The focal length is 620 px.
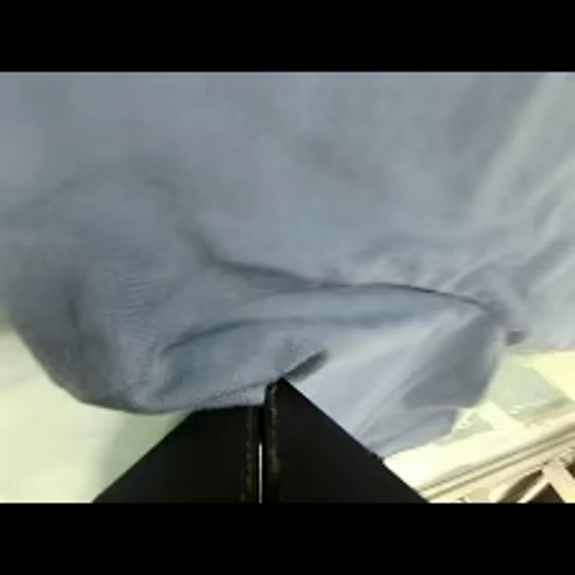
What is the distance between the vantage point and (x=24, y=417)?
0.154 m

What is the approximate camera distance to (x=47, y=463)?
0.173m

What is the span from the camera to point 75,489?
190mm

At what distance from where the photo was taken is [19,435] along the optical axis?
15.8 cm

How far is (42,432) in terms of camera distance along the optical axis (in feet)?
0.531

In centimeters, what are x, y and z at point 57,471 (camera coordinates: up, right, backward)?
(-5.0, -6.1, -17.9)

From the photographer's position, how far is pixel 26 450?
16.4cm

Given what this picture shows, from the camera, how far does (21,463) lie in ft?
0.549

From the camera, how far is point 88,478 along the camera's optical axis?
191 mm

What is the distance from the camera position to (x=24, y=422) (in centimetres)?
15.5
